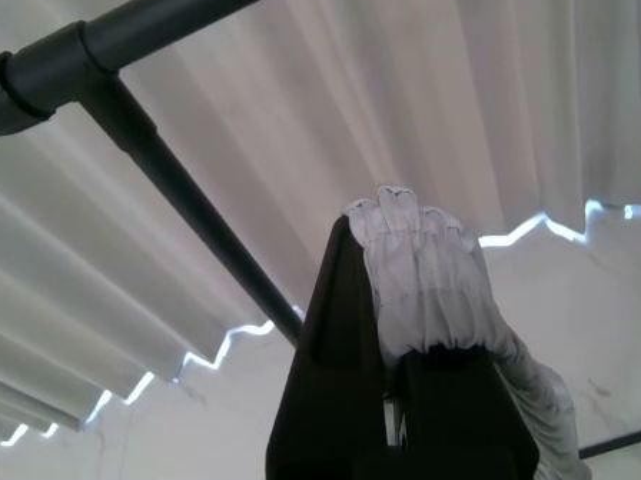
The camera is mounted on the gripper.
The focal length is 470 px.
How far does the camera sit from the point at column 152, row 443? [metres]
1.45 metres.
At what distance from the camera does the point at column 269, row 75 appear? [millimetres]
972 millimetres.
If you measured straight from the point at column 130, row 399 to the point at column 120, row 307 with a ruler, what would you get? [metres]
0.43 metres.
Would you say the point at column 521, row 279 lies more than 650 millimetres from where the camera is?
Yes.
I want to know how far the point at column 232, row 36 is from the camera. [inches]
36 inches.
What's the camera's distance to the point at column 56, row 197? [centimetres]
111 centimetres.
